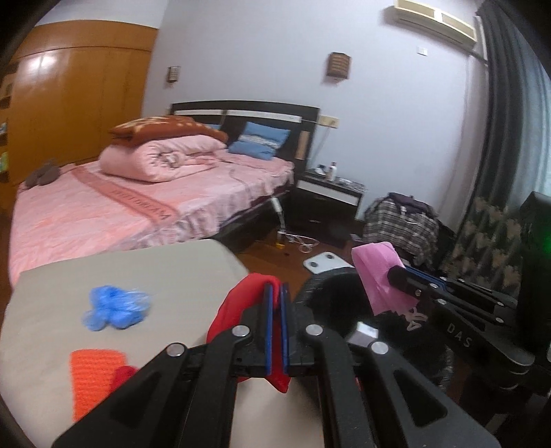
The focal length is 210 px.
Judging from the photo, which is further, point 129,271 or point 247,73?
point 247,73

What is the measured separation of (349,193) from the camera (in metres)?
1.408

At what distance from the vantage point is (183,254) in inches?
17.12

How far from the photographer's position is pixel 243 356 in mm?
65

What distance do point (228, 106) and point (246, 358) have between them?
231.5 centimetres

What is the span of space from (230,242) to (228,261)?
0.724 metres

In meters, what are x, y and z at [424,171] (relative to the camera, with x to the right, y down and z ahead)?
(1.268, -0.543, 1.417)

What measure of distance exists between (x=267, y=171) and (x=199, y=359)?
4.953ft

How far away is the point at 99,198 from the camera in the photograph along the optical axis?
0.718 meters

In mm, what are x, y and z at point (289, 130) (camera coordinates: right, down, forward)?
(119, -915, 1688)

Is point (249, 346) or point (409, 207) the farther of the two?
point (409, 207)

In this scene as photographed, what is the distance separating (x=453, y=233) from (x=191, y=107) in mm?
2993

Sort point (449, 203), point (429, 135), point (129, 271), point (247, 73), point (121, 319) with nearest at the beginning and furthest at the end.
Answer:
point (121, 319) < point (129, 271) < point (429, 135) < point (449, 203) < point (247, 73)

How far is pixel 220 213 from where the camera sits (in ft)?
3.386

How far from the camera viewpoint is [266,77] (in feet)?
5.344

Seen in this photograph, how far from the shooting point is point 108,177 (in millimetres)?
974

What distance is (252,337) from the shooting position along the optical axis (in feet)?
0.243

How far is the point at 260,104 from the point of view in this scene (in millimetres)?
1735

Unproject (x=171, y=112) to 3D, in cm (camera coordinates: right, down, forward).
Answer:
(-134.9, -159.6, 216.3)

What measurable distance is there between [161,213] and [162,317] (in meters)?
0.557

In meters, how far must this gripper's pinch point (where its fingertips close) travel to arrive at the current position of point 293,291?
1.033

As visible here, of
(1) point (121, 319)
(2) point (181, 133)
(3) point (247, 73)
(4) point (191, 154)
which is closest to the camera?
(1) point (121, 319)

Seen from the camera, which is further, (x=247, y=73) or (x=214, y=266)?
(x=247, y=73)

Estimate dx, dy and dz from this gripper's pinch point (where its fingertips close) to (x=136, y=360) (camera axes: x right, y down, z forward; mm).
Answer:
(-190, 138, 74)

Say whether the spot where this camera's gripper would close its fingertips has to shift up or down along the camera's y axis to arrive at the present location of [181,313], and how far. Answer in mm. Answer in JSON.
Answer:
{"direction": "down", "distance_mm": 92}

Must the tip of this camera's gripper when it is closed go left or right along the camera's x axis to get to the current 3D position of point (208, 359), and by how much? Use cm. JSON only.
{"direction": "left", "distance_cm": 2.2}

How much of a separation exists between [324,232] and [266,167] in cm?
66.1
